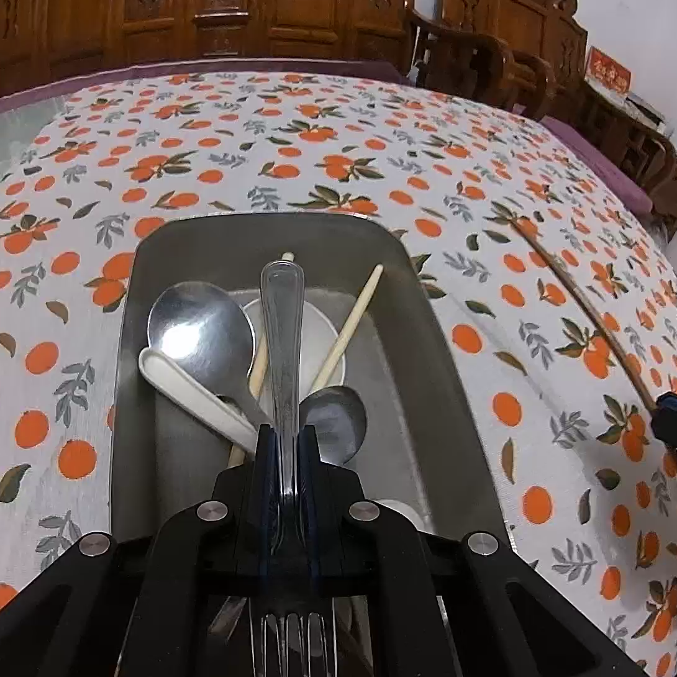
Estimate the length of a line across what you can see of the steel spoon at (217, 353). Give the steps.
True span ~ 3.2 cm
Edge pixels: (197, 381), (246, 316)
Span in the image = sqrt((246 - 197)**2 + (381 - 316)**2) = 81 px
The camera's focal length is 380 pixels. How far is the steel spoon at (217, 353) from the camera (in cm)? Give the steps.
Depth = focal length * true span / span in the image = 380 * 3.2 / 81 = 15.0 cm
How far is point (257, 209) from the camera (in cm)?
26.3
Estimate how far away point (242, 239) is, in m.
0.179
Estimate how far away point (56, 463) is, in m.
0.148
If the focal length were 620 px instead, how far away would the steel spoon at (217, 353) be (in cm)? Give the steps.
Depth = focal length * true span / span in the image = 620 * 3.2 / 81 = 24.5 cm
